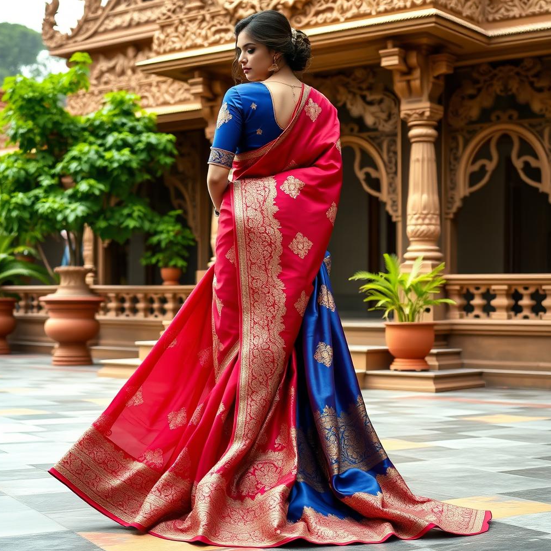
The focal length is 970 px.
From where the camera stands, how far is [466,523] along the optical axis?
315cm

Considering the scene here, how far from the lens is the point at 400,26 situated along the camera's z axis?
9059 millimetres

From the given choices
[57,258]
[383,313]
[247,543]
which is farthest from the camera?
[57,258]

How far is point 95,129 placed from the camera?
1217 centimetres

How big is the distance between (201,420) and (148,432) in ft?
0.80

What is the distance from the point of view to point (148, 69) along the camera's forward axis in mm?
11165

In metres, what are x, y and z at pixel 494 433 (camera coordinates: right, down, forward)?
(1.32, 0.95, 5.80)

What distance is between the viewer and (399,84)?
9683 millimetres

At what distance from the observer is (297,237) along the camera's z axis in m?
3.41

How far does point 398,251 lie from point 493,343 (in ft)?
5.24

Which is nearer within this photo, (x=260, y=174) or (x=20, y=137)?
(x=260, y=174)

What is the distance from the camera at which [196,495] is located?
10.2 ft

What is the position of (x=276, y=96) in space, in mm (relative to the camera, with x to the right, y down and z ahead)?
(3, -625, 3384)

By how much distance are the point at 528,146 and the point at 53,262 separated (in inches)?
367

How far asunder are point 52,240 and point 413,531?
15903 millimetres

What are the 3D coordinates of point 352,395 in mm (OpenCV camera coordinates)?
(270, 419, 3390)

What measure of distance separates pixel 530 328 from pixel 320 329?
20.2 ft

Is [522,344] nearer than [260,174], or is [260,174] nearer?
[260,174]

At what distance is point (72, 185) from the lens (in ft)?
48.8

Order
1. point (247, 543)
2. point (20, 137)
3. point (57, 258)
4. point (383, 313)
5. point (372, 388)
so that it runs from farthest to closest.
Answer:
point (57, 258), point (383, 313), point (20, 137), point (372, 388), point (247, 543)

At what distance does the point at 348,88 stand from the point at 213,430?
8278mm

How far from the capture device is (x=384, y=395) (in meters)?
8.25

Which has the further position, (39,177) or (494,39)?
(39,177)
